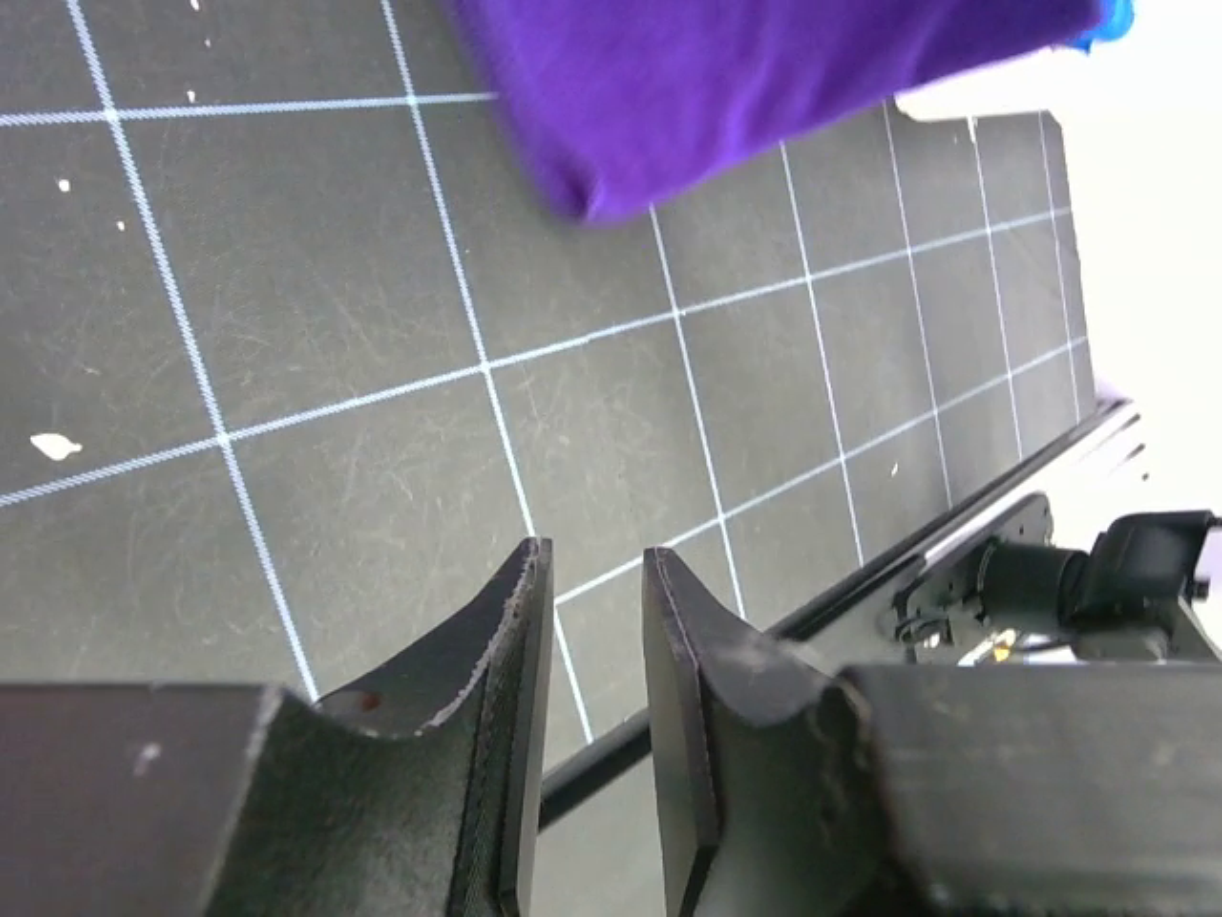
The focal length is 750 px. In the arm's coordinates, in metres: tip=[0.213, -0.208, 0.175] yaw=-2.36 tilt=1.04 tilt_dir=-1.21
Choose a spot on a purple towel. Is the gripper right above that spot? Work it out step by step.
Purple towel: pixel (764, 77)
Where the gripper would land: (350, 522)
Gap right in the image ≈ 0.197 m
Gap up in the image ≈ 0.223 m
Image right, in the arm's axes = (cos(yaw), sin(yaw)) = (cos(-2.36), sin(-2.36)) = (-0.710, -0.704)
Image up, in the arm's axes = (-sin(yaw), cos(yaw)) = (0.704, -0.710)
Move = gap right * image right + gap up * image up = 0.197 * (-0.710, -0.704) + 0.223 * (0.704, -0.710) = (0.017, -0.297) m
New position = tip + move = (0.213, -0.208) + (0.017, -0.297) = (0.230, -0.505) m
Length of the move = sqrt(0.017^2 + (-0.297)^2) = 0.297 m
Lined up (within 0.02 m)? 0.297 >= 0.02, so no
